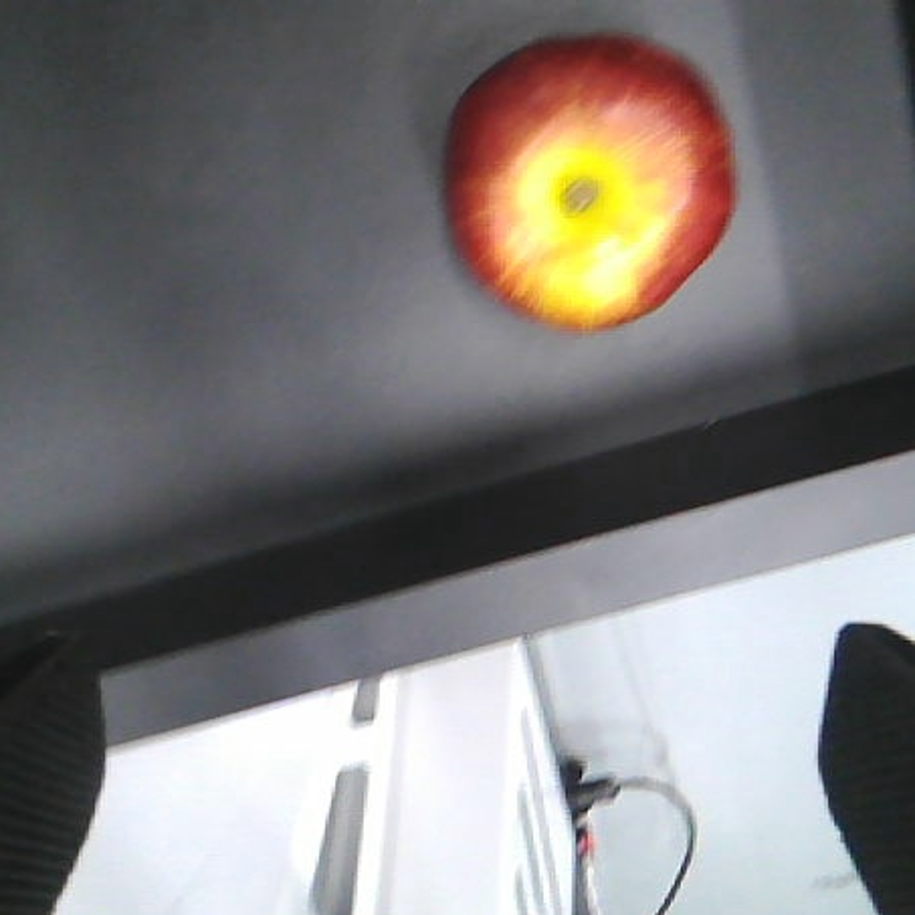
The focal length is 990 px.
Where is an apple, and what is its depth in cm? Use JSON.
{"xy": [590, 190], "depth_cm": 23.7}
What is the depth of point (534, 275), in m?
0.25
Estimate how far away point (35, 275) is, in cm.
32.7
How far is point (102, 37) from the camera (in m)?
0.31
